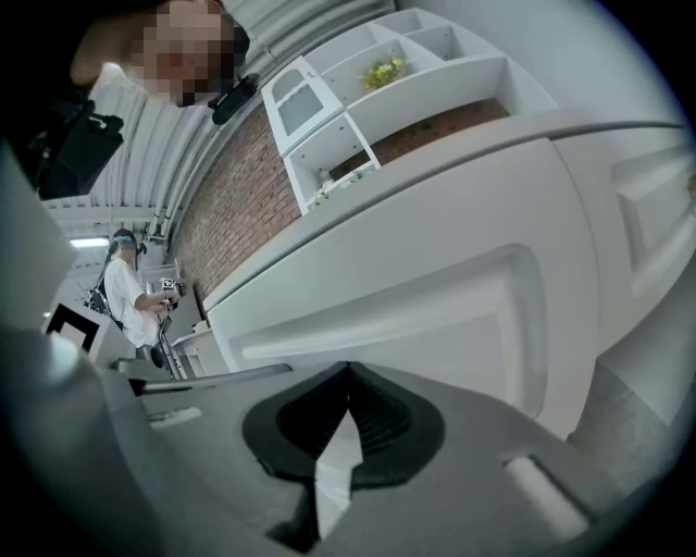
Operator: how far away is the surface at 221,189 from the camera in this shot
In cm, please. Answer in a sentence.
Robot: From the lens, the surface at 221,189 is about 119.9 cm away.
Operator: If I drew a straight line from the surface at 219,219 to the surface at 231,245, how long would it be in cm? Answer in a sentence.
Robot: The surface at 231,245 lies at a distance from the surface at 219,219 of about 35.3 cm.
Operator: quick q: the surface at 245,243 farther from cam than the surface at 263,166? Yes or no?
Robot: Yes
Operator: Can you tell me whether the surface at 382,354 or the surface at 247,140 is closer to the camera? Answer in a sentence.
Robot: Comparing how far the surface at 382,354 and the surface at 247,140 are from the camera, the nearer is the surface at 382,354.
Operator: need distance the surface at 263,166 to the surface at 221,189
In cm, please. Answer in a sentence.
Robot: As the crow flies, the surface at 263,166 to the surface at 221,189 is 63.7 cm.
